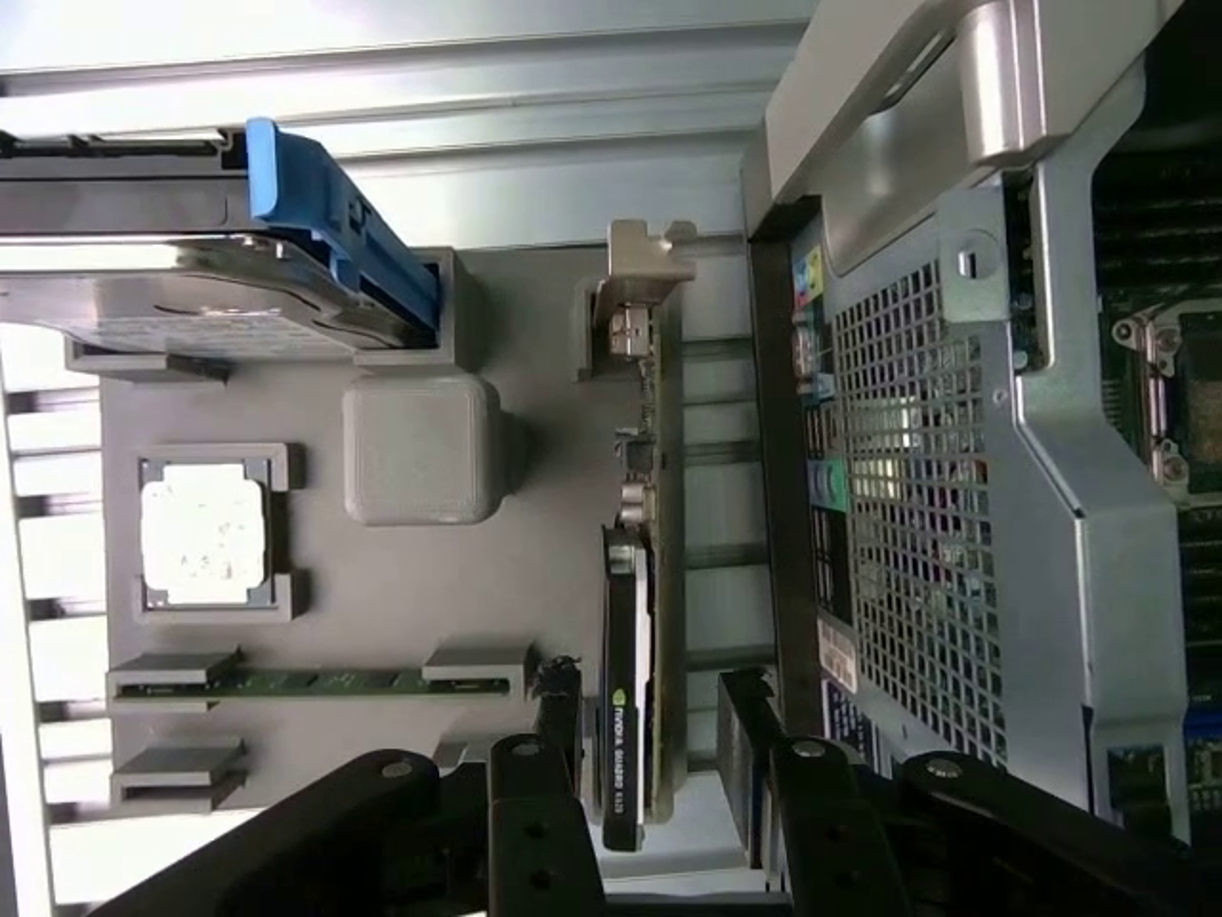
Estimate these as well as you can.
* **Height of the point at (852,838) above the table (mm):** 207
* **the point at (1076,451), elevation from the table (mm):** 159
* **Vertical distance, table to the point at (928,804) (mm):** 193
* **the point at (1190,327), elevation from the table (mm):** 19
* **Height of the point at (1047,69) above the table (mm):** 165
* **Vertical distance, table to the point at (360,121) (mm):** 0
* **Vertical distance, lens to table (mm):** 289
